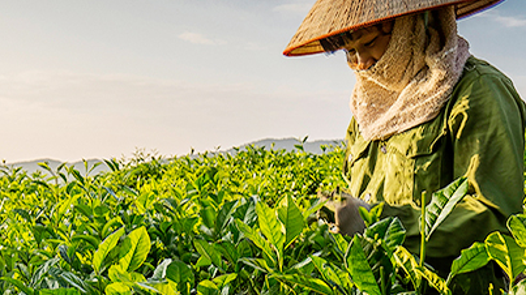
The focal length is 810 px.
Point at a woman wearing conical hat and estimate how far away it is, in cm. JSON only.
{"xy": [420, 97], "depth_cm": 152.6}
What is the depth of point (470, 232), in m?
1.35
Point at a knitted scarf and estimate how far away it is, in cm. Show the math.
Pixel: (409, 77)
Edge pixels: (362, 133), (454, 13)
Size in the image = √((454 − 362)² + (133 − 13)²) = 151 px
Physical size ≈ 29.1 cm
Distance from the camera = focal length × physical size ÷ size in the image = 810 × 29.1 ÷ 151 = 156.1 cm
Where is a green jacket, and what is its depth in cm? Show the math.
Pixel: (447, 159)
Edge pixels: (384, 212), (525, 107)
Size in the image = √((525 − 384)² + (212 − 107)²) = 176 px
Physical size ≈ 31.1 cm
Distance from the camera = focal length × physical size ÷ size in the image = 810 × 31.1 ÷ 176 = 143.1 cm
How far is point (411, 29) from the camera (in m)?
1.55
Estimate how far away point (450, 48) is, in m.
1.50
